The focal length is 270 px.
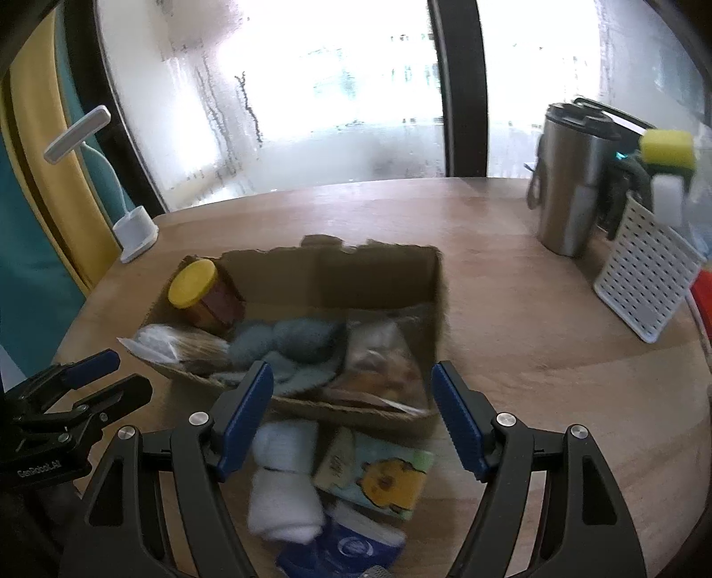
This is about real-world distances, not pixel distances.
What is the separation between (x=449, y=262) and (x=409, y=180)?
0.217m

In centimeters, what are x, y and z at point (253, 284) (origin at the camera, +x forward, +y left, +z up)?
(25.9, 9.7, 0.6)

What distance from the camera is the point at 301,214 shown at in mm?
409

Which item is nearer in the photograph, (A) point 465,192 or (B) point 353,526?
(B) point 353,526

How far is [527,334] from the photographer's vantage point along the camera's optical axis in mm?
201

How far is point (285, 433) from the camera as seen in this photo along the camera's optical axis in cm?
15.7

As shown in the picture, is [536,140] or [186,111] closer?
[536,140]

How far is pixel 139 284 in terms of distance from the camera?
36.9 cm

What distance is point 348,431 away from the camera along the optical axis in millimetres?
161

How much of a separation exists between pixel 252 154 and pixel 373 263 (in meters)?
0.452

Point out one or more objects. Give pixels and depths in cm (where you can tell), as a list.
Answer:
- white rolled sock (285, 480): 13.3 cm
- blue-grey knitted cloth (289, 347): 19.3 cm
- clear crinkled snack packet (383, 369)
- blue-and-white tub (352, 543)
- shallow brown cardboard box (383, 285): 22.4 cm
- yellow cartoon animal (383, 476): 13.4 cm

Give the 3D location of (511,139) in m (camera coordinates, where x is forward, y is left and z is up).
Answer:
(0.361, -0.275, 0.260)

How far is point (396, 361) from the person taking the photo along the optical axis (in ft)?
0.525

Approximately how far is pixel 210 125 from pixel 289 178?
225mm

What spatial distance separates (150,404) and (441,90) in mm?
607

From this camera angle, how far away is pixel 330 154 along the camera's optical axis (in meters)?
0.488

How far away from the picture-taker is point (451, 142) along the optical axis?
0.403 m

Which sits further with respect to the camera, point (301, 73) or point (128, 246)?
point (128, 246)
